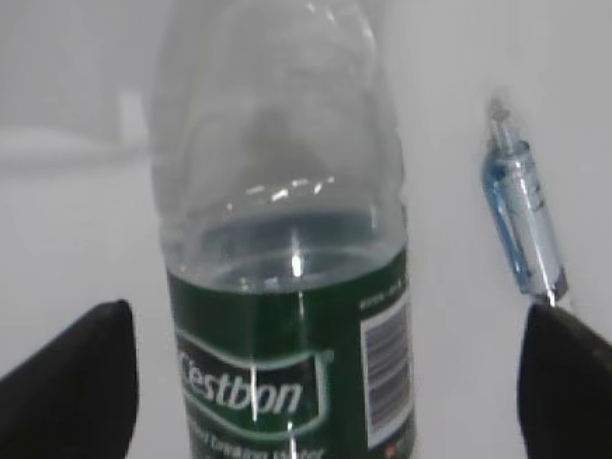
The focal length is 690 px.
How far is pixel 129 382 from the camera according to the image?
0.387 feet

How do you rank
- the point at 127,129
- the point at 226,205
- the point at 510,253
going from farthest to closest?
the point at 510,253 > the point at 127,129 > the point at 226,205

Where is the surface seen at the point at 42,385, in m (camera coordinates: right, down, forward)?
(-0.034, 0.020, 0.091)

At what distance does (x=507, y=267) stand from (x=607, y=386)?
130 millimetres

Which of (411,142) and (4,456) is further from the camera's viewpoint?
(411,142)

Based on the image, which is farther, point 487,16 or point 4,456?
point 487,16

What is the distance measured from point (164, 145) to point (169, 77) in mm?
18

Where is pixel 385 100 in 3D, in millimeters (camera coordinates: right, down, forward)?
(22, -36, 192)

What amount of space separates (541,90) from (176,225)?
11.3 cm

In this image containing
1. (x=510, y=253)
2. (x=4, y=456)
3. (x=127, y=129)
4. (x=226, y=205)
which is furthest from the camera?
(x=510, y=253)

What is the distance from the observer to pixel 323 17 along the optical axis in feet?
0.59

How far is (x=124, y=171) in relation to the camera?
183 mm

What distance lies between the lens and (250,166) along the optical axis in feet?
0.62

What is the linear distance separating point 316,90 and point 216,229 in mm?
55

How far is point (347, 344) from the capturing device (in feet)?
0.49

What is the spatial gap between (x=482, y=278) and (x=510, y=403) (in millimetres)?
48

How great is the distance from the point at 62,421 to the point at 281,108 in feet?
0.37

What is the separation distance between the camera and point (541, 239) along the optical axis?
208 millimetres

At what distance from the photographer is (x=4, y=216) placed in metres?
0.18

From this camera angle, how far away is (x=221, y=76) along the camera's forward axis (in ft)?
0.59

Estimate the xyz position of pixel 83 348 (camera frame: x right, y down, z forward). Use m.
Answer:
(-0.032, 0.017, 0.101)

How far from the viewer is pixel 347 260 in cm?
14.8
